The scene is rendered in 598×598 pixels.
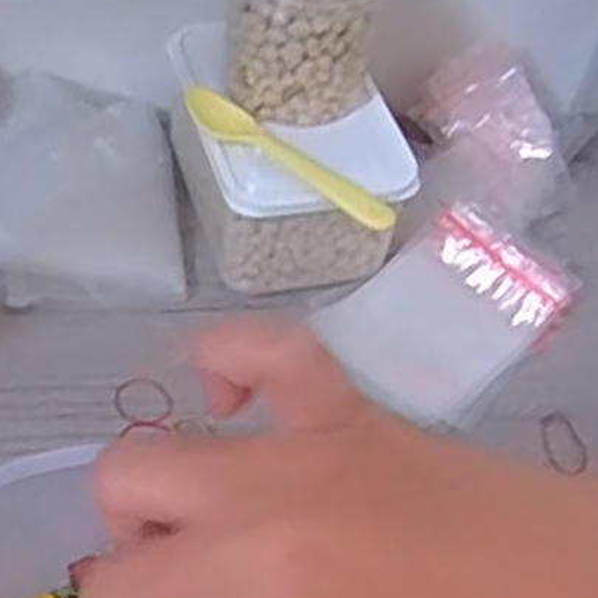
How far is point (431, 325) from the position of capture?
71.4cm

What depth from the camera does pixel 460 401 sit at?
68.6 centimetres

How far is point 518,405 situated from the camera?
70.8 cm

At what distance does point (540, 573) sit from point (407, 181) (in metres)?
0.504

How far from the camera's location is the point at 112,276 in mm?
716

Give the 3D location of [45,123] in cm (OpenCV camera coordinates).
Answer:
(-18.7, -12.9, 79.0)

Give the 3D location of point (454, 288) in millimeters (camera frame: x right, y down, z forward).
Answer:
(105, -6, 739)

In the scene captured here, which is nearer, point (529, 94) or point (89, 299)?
point (89, 299)

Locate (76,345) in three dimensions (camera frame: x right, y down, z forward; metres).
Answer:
(-0.144, 0.029, 0.682)

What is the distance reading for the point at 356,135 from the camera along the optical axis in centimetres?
70.7

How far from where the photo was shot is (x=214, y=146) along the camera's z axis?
0.691 metres

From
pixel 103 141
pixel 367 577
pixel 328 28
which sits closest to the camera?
pixel 367 577

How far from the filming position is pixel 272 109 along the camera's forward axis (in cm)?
70.9

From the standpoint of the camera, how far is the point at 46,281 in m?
0.701

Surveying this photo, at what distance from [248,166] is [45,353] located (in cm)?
17.5

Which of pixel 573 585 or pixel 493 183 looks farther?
pixel 493 183

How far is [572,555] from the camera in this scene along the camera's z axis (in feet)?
0.657

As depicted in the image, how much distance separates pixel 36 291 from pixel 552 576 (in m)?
0.549

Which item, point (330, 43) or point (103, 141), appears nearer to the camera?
point (330, 43)

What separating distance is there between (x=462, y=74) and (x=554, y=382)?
251 millimetres

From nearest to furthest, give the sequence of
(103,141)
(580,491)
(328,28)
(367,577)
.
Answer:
(367,577), (580,491), (328,28), (103,141)

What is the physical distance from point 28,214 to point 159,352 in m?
0.134

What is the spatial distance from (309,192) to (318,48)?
0.088m
